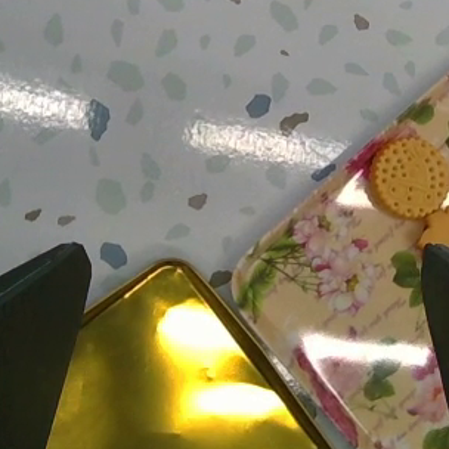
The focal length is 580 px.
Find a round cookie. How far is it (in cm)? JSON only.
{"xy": [411, 177], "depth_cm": 33.2}
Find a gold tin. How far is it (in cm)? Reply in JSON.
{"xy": [177, 414], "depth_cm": 30.6}
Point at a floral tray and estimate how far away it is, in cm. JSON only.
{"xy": [325, 288], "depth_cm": 32.8}
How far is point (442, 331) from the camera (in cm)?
12.9
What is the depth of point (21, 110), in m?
0.299
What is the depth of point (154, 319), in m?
0.305
